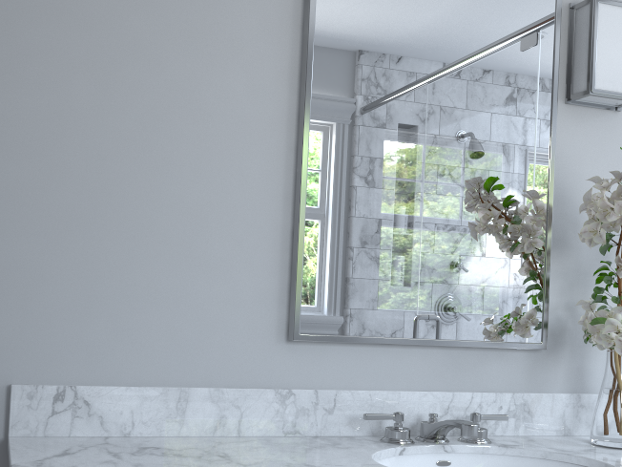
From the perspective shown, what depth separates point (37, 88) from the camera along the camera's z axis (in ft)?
5.92

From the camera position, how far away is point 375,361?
204 cm

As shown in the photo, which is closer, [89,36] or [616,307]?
[89,36]

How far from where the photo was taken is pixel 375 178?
6.71 ft

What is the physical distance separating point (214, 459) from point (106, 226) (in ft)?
1.87

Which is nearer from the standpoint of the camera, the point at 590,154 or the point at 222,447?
the point at 222,447

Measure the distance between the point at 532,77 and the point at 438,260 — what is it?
1.78 feet

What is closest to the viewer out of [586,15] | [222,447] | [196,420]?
[222,447]

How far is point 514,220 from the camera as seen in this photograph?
2176 millimetres

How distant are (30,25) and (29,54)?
2.5 inches

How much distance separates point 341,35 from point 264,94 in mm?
233

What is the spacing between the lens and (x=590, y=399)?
224 centimetres

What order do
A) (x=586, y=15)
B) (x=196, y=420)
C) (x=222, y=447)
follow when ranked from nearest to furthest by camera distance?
(x=222, y=447)
(x=196, y=420)
(x=586, y=15)

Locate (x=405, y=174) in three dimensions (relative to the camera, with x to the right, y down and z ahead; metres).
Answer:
(0.23, -0.14, 2.07)

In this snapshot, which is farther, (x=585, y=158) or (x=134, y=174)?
(x=585, y=158)

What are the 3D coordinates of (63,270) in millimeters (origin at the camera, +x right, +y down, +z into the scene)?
(-533, 80, 1798)

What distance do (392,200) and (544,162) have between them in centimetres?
44

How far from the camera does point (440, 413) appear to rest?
208 centimetres

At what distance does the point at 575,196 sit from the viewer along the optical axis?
2278mm

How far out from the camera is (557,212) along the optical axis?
7.40 feet

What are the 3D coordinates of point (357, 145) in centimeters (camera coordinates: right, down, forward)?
(11, -21, 203)

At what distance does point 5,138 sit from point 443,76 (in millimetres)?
1048

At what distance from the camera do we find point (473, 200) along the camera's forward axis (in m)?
2.14
